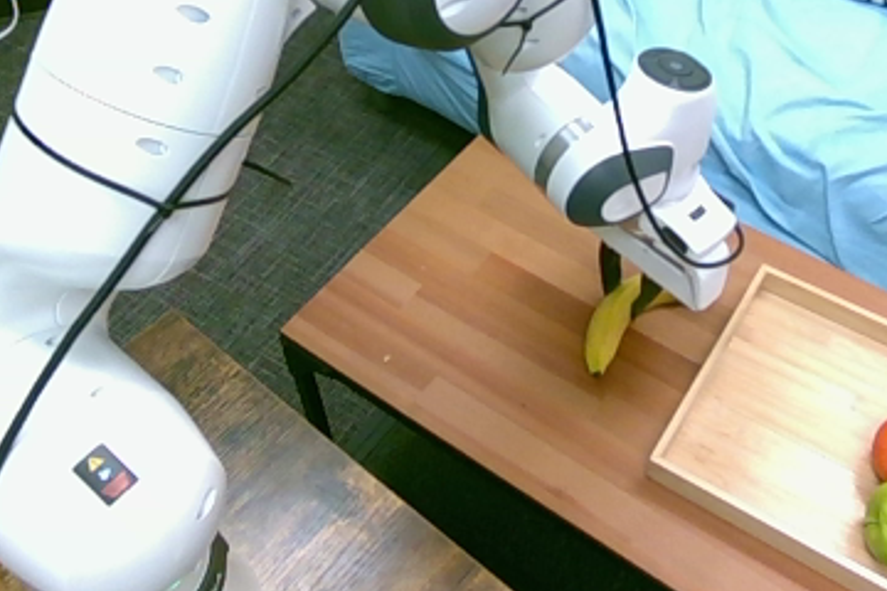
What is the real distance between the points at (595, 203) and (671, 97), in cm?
11.3
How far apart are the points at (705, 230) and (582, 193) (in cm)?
16.6
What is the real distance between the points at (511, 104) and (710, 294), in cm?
29.1
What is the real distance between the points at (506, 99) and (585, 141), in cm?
8.0
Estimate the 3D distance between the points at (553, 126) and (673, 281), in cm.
24.2
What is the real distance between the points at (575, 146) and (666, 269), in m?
0.222
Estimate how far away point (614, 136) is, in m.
0.851
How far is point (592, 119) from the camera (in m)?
0.871
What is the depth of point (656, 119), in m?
0.856
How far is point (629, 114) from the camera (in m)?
0.857
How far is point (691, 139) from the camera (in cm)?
88.7
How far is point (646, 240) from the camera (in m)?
1.013
